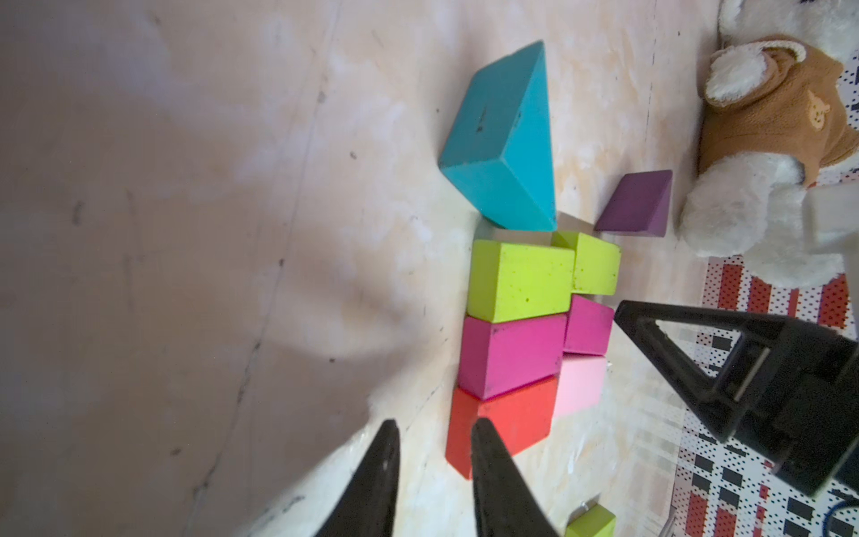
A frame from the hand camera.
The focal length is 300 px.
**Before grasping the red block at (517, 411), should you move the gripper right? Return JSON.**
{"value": true}

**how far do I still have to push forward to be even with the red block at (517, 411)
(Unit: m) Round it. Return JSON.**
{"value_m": 0.03}

